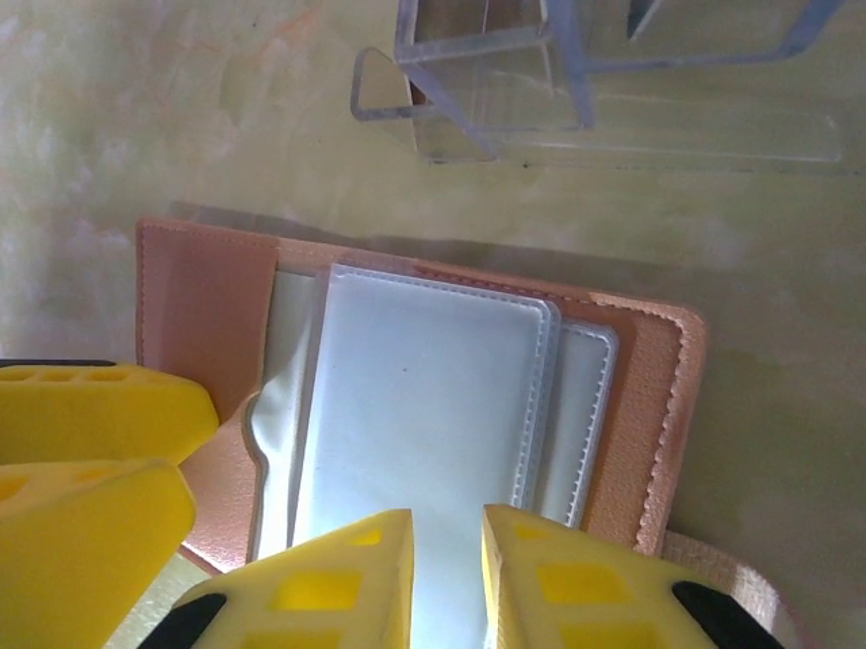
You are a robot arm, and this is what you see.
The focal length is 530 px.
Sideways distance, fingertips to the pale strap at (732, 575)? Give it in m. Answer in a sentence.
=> In the left-right direction, the pale strap at (732, 575) is displaced from the claw by 0.051m to the right.
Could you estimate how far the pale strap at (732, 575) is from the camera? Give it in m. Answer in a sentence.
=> The z-distance from the camera to the pale strap at (732, 575) is 0.093m.
